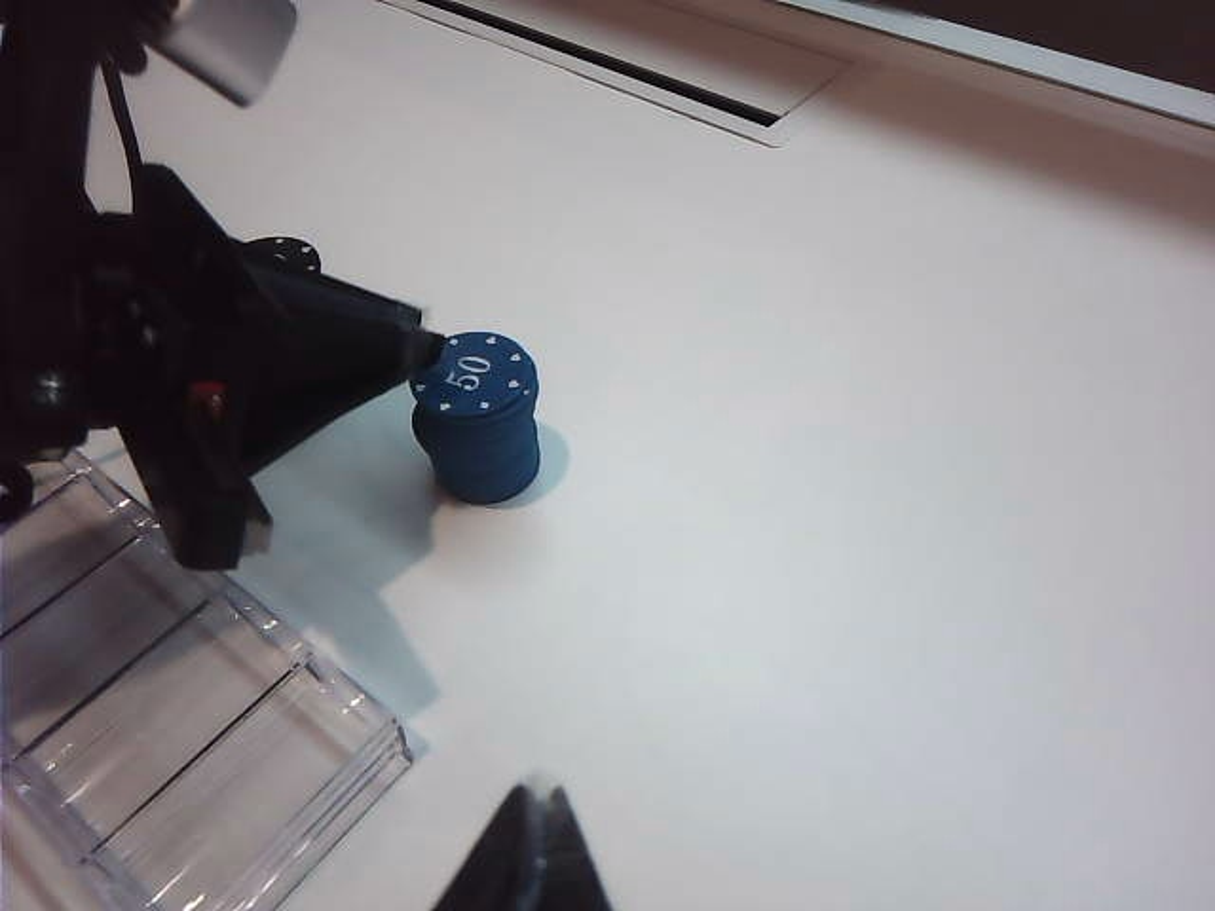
(1) Give an estimate of the overall length of the chip at (471, 371). Round it. Tell me briefly.
Solution: Lengthwise, the chip at (471, 371) comes in at around 0.06 m.
(2) How wide must the gripper open to fit around the chip at (471, 371)? Round it. Tell me briefly.
Solution: Width-wise, the chip at (471, 371) comes in at 0.04 m.
